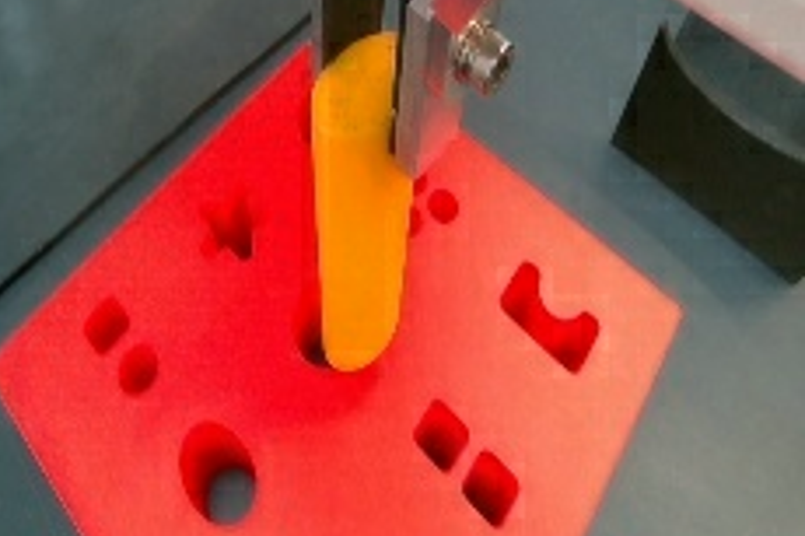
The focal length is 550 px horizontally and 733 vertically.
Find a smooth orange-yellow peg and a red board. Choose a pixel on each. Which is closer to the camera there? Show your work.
Smooth orange-yellow peg: pixel (362, 197), depth ~ 15.7 cm
Red board: pixel (446, 492), depth ~ 22.0 cm
Depths: 15.7 < 22.0
Closer: smooth orange-yellow peg
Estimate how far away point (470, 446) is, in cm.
22.8
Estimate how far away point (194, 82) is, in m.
0.371
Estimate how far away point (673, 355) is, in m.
0.298
